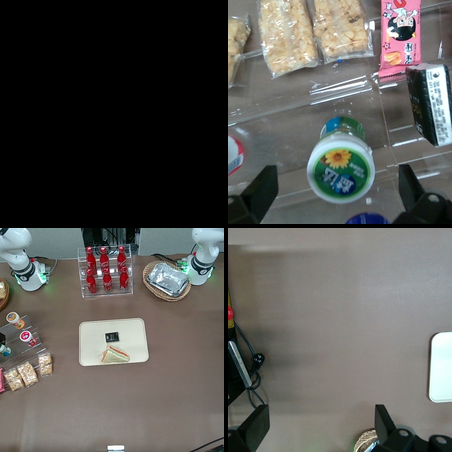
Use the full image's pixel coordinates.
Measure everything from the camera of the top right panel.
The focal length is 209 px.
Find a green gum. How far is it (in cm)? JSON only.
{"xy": [340, 167], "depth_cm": 16.4}
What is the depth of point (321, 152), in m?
0.16
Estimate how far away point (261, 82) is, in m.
0.32
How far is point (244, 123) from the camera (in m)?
0.33
